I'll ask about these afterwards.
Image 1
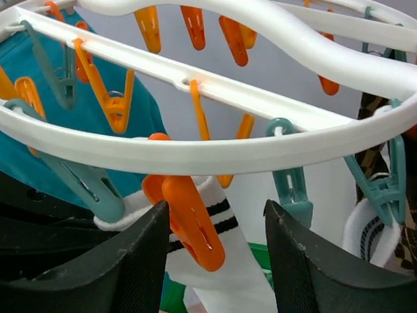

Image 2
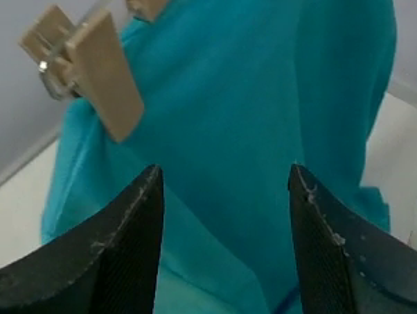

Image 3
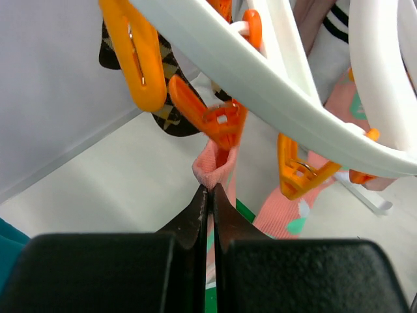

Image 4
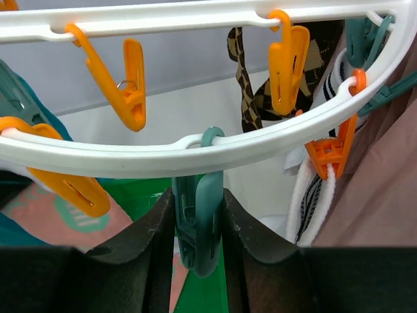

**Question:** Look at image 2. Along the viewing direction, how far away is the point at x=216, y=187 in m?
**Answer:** 0.310 m

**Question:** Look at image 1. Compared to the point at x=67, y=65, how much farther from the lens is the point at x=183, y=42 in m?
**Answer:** 0.446 m

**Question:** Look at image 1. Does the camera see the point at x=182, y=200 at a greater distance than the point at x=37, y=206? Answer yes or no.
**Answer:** No

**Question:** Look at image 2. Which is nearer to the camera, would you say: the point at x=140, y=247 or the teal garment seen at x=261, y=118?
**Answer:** The point at x=140, y=247

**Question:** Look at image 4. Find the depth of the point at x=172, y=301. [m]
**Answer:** 0.487 m

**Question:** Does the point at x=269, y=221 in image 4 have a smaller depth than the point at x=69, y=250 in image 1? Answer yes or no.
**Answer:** No

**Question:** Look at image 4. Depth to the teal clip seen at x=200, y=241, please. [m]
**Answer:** 0.130 m

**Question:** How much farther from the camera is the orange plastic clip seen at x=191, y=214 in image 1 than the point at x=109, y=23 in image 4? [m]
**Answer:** 0.026 m

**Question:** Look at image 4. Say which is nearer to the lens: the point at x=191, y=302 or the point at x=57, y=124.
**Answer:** The point at x=191, y=302

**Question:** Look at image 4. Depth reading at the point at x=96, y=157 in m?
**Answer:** 0.092 m

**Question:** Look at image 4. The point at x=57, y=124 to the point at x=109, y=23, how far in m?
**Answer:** 0.511 m

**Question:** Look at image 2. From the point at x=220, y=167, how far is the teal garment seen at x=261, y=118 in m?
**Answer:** 0.051 m

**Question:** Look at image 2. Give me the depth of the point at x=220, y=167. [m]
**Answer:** 0.309 m

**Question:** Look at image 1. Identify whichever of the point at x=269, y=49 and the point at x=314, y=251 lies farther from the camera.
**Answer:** The point at x=269, y=49

